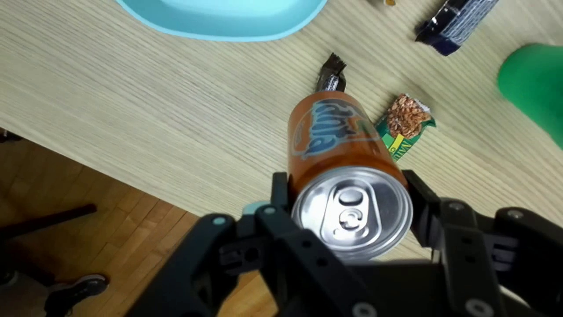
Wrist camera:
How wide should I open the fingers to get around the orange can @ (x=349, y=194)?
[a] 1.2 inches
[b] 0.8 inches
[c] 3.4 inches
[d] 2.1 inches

d

